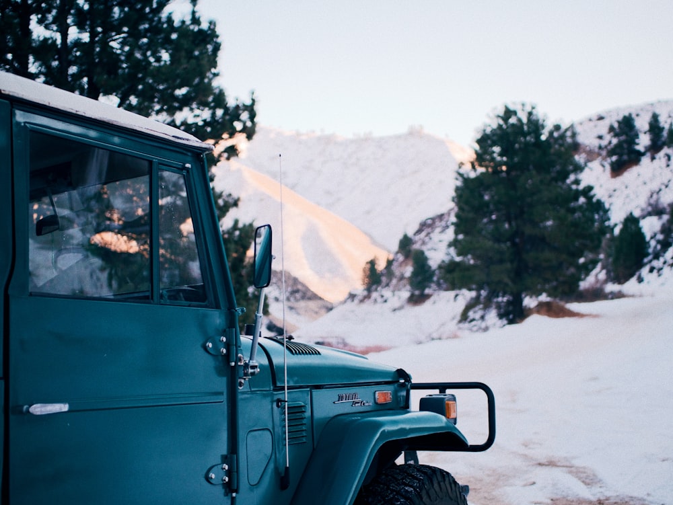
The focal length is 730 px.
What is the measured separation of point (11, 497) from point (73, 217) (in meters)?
0.99

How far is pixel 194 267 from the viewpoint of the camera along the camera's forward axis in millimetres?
2959

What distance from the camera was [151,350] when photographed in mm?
2695

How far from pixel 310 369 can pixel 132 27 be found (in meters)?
13.6

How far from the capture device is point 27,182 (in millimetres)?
2438

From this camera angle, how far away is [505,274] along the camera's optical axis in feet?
91.4

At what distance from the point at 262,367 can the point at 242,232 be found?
13.2m

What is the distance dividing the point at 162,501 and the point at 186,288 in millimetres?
802

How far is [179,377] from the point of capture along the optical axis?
9.14 feet

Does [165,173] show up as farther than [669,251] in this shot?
No

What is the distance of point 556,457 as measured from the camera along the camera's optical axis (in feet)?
27.3

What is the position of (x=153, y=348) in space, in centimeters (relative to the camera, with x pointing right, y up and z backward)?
(-67, -35, -270)

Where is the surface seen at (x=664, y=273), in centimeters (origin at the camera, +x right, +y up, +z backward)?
(1443, -92, -3228)

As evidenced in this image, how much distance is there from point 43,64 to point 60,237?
12.8 meters

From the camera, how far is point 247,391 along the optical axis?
10.2 feet

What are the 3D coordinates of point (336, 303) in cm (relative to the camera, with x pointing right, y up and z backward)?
(-3, -508, -7288)

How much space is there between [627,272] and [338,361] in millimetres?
33455

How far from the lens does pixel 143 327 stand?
105 inches

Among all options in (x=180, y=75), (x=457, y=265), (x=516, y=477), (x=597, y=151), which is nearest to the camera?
(x=516, y=477)

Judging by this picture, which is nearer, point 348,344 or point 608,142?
point 348,344

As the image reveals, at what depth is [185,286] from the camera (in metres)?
2.90

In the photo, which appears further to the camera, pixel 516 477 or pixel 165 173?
pixel 516 477

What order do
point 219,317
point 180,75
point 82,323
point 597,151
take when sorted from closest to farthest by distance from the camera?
point 82,323
point 219,317
point 180,75
point 597,151
